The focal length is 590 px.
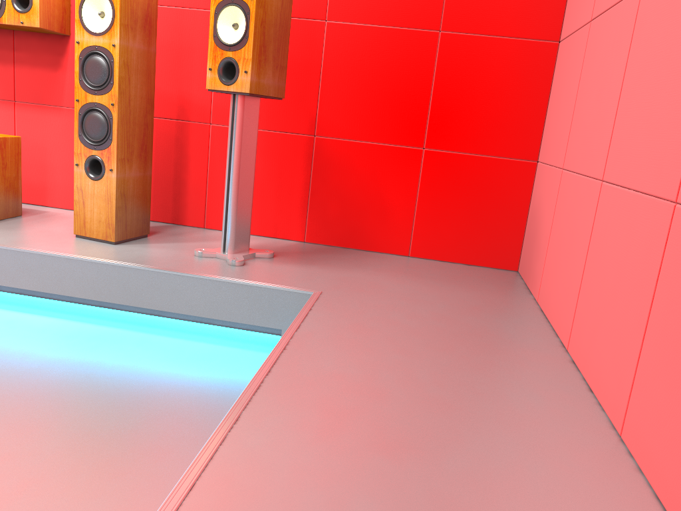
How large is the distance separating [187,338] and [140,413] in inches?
22.2

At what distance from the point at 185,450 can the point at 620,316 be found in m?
1.09

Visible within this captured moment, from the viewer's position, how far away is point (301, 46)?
263 centimetres

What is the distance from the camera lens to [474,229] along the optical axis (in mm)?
2685

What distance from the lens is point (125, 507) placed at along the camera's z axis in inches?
48.7

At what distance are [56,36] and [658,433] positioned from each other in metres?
2.91

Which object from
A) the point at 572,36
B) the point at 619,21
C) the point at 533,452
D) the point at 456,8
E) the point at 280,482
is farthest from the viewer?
the point at 456,8

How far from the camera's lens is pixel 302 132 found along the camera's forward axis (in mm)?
2707

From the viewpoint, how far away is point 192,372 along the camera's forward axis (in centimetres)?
189

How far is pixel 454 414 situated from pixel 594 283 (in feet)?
1.92

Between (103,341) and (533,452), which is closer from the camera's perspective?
(533,452)

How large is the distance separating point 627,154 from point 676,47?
282mm

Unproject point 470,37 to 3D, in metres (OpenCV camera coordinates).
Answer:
(0.56, -0.93, 2.52)

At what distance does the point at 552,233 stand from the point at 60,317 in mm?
1845

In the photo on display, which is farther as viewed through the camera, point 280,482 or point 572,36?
point 572,36

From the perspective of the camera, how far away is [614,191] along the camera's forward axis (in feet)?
4.92

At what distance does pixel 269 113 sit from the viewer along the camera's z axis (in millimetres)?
2713

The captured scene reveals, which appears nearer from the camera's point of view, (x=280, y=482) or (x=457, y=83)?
(x=280, y=482)

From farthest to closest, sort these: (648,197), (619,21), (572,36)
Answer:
(572,36) > (619,21) > (648,197)

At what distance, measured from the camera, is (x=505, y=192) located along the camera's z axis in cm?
263

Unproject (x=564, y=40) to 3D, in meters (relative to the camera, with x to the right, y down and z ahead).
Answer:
(0.90, -0.87, 2.38)

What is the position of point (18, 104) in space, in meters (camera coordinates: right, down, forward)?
(-1.58, -0.74, 2.88)

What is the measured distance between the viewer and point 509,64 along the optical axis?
252 cm
